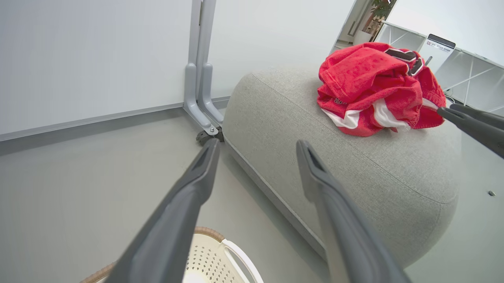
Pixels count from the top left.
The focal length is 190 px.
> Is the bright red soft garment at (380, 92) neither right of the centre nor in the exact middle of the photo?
No
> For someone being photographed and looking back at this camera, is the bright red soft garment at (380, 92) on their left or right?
Left
